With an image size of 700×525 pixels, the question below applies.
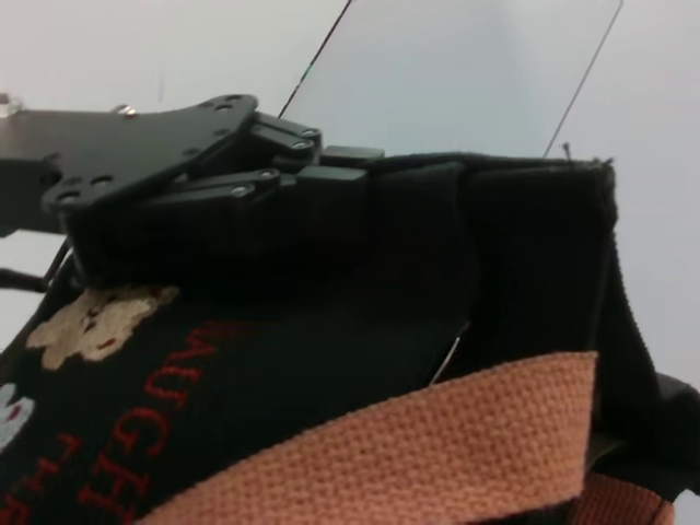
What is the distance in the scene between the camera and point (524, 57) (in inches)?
24.31

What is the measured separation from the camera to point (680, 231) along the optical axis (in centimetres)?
48.6

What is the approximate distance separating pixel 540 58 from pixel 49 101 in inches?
17.20

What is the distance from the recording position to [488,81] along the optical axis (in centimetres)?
62.3

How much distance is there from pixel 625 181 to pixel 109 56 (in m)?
0.459

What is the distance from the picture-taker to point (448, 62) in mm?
654

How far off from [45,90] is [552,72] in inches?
17.49

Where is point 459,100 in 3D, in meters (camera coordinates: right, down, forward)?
(0.097, -0.155, 0.628)

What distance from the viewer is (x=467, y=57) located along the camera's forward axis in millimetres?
647

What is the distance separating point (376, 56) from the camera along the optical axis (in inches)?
27.57

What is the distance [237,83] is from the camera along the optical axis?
27.17 inches

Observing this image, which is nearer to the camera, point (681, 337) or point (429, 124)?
point (681, 337)

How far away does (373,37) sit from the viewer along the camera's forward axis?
715mm

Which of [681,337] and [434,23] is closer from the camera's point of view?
[681,337]

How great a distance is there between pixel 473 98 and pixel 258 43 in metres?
0.239

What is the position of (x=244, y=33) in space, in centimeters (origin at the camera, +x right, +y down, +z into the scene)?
(-11.7, -23.8, 68.9)

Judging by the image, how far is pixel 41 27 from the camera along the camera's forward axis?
0.567m

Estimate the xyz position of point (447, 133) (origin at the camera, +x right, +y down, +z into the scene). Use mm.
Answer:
(84, -121, 617)

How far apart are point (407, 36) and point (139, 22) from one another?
0.265 metres

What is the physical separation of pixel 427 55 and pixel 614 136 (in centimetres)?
21.6

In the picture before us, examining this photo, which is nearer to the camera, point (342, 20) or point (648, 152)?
point (648, 152)
